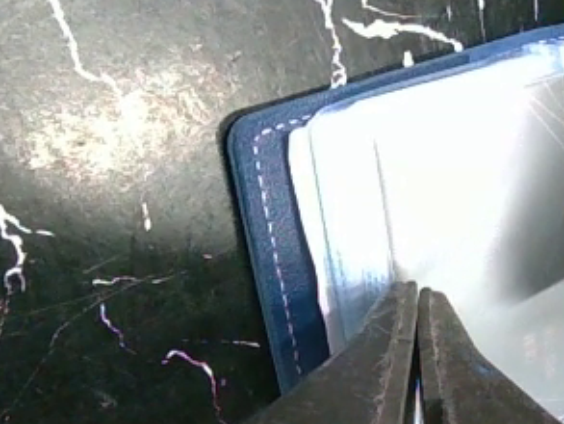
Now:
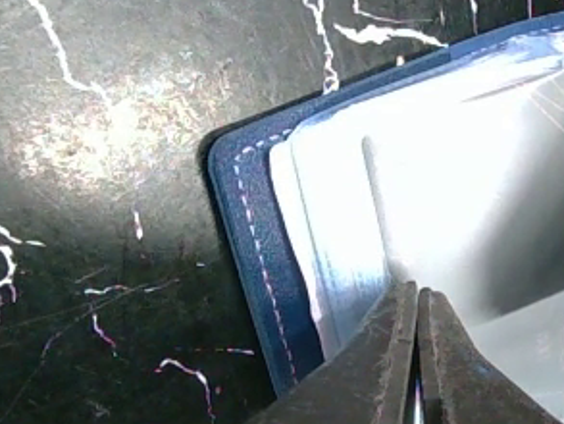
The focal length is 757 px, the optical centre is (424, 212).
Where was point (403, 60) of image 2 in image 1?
[411, 57]
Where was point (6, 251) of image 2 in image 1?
[16, 240]
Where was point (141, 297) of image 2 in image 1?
[148, 288]
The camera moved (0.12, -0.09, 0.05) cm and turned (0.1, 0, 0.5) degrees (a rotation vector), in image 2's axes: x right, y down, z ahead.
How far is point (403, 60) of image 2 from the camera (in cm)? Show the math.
Match in image 1: (411, 57)
Lens distortion: small
Without the rotation = (411, 57) rotated by (-0.1, 0, -0.5) degrees = (410, 58)
Disparity in x = 410 − 403 = 7 px, too small to triangulate
Estimated depth ≈ 15.3 cm
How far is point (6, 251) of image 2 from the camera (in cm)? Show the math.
Match in image 1: (16, 240)
Lens distortion: small
Without the rotation = (16, 240) rotated by (-0.1, 0, -0.5) degrees = (16, 245)
Disparity in x = 16 − 6 = 10 px
Pixels from centre = 16 − 424 = -408 px
Depth = (focal length × move right − pixels from centre × move ahead) / disparity = (757 × 0.12 − (-408) × 0.05) / 10 = (90.84 − (-20.4)) / 10 = 111.24 / 10 = 11.1 cm
